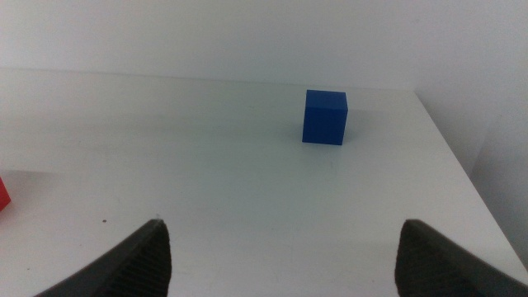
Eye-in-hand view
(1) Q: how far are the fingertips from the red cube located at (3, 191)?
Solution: around 34.3cm
